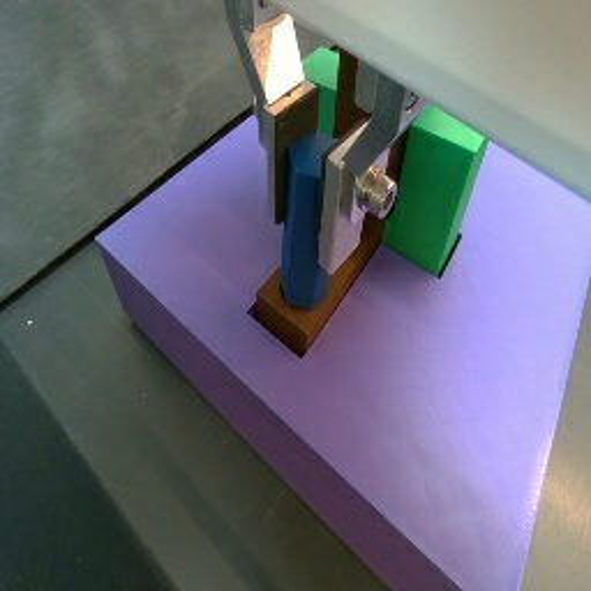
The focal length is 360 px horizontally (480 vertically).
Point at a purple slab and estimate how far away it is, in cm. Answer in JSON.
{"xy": [419, 425], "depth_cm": 14.7}
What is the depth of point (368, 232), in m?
0.188
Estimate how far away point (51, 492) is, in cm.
18.8
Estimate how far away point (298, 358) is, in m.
0.165
